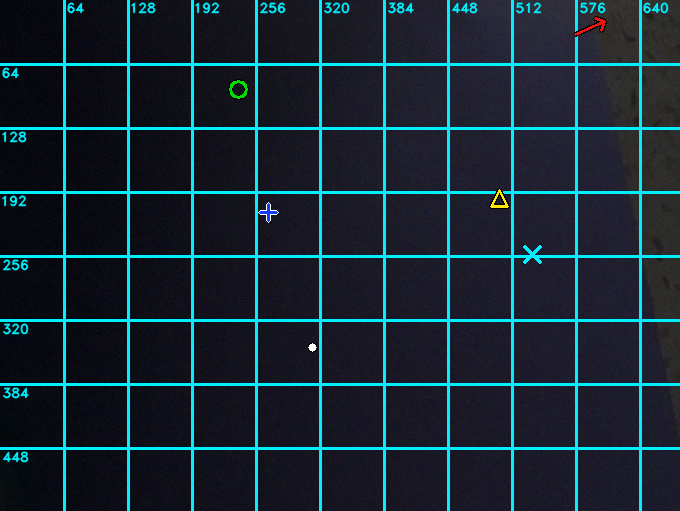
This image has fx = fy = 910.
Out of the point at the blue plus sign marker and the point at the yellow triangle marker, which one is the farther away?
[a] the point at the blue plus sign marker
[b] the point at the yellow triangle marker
b
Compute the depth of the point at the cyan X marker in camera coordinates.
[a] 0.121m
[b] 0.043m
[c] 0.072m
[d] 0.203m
a
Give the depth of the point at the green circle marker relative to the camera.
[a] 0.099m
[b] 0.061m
a
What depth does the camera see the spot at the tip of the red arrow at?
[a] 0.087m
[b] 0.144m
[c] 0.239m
b
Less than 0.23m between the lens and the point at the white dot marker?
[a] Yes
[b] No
a
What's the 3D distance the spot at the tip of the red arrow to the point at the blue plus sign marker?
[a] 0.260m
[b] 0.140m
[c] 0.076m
c
